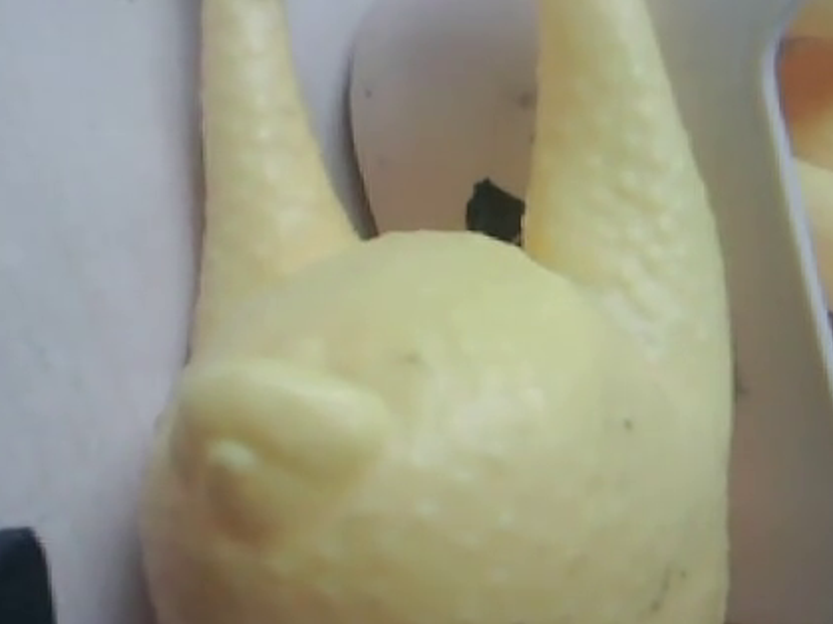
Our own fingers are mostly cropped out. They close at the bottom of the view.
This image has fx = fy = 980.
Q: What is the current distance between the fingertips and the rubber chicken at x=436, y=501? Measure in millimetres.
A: 18 millimetres
